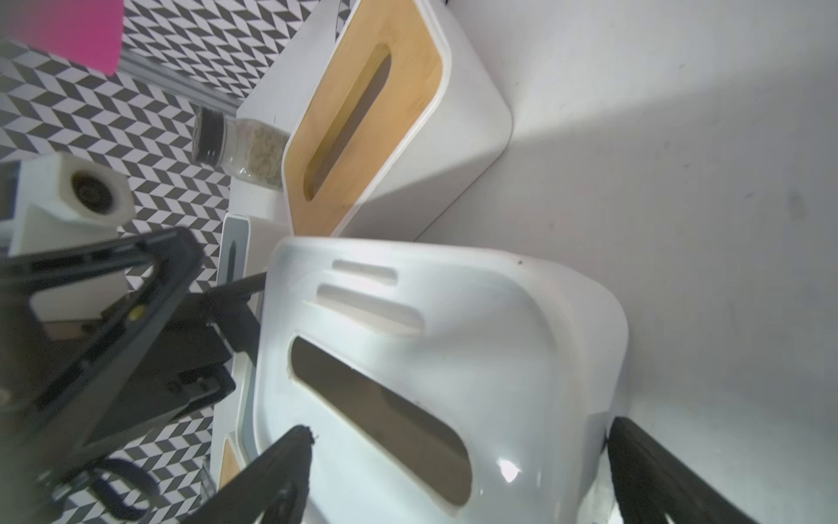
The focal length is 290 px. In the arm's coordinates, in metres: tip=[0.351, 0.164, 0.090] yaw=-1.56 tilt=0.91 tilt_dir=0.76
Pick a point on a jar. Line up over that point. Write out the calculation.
Jar: pixel (240, 147)
Where the gripper would land: (457, 437)
Error right in the image: about -0.210 m
Error up in the image: about 0.167 m
Image right, in the arm's axes = (cos(yaw), sin(yaw)) = (cos(-1.56), sin(-1.56)) = (0.011, -1.000)
Image up, in the arm's axes = (-sin(yaw), cos(yaw)) = (1.000, 0.011)
Move = error right * image right + error up * image up = -0.210 * (0.011, -1.000) + 0.167 * (1.000, 0.011) = (0.165, 0.212) m
Target = tip + move = (0.351, 0.164) + (0.165, 0.212) = (0.516, 0.376) m
Length of the move = sqrt(0.165^2 + 0.212^2) = 0.269 m
Lined up to begin with (within 0.02 m)? 0.269 >= 0.02, so no
